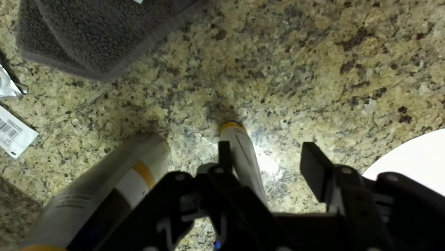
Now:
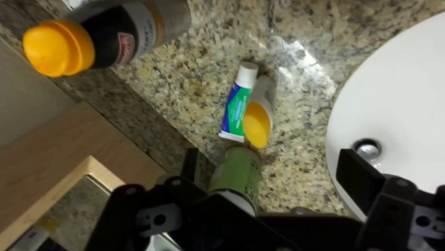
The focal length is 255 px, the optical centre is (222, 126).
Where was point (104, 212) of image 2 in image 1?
on the gripper
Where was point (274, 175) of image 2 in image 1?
out of view
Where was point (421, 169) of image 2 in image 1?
out of view
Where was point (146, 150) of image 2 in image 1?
out of view
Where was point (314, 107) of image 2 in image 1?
hidden
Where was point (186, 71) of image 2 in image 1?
hidden
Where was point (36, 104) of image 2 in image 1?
out of view
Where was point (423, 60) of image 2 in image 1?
hidden
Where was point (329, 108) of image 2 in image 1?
hidden
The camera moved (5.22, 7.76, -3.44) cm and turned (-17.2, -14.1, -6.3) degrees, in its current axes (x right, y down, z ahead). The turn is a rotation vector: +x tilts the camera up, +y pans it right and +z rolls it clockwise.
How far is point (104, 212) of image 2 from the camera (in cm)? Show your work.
In image 1: it moves with the camera, so can't triangulate
Estimated depth: about 9.4 cm
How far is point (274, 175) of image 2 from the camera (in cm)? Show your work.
In image 1: out of view, so can't triangulate
Estimated depth: about 40.1 cm
